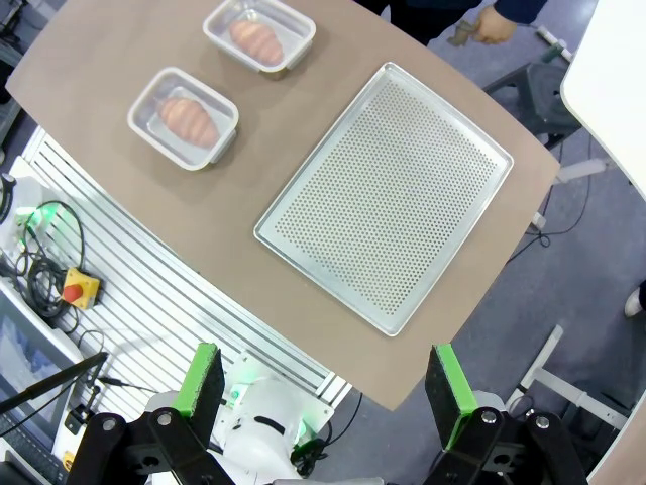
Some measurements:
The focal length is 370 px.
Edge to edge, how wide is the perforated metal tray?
That'd be about 30.7 centimetres.
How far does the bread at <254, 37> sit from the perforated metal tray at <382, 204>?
Somewhere around 37.8 centimetres.
